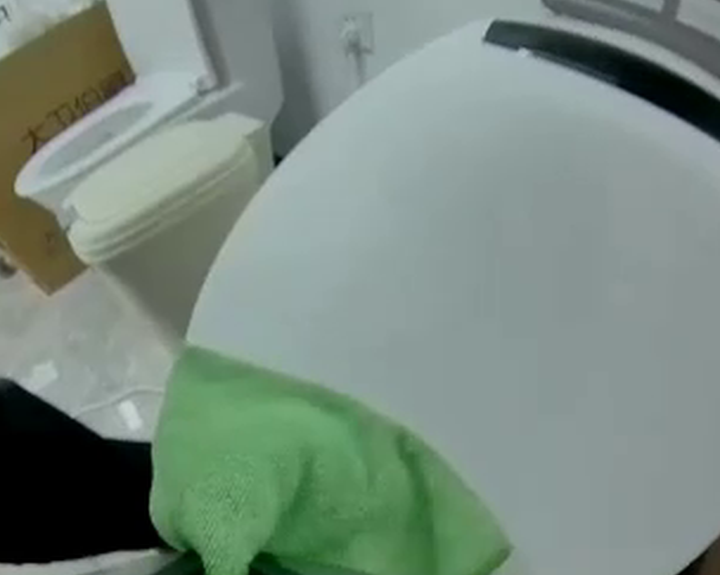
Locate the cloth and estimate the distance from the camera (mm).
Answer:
[306, 481], 98 mm

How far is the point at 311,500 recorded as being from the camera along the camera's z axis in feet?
0.320

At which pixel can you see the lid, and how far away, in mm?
[545, 289], 188 mm

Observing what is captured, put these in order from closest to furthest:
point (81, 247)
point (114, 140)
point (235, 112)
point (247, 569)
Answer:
point (247, 569) < point (81, 247) < point (114, 140) < point (235, 112)

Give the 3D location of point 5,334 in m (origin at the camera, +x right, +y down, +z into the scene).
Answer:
(-1.082, 0.080, 0.758)

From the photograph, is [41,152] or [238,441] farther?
[41,152]

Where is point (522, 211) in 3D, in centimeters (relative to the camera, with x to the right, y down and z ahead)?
(9.5, -4.6, 22.1)

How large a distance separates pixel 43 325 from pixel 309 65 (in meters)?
0.996

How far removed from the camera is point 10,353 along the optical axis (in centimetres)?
70.7

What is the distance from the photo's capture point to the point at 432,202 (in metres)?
0.233

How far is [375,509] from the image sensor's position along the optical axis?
106 millimetres

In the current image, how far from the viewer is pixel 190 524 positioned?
7.6 centimetres

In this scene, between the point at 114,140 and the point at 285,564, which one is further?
the point at 114,140

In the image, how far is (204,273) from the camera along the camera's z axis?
1.616ft

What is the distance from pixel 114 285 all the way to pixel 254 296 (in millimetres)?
349

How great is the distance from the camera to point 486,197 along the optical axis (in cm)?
23.1

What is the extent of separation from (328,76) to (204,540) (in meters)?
0.908

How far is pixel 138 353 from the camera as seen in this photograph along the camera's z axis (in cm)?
69.7

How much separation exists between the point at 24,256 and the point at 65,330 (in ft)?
0.869
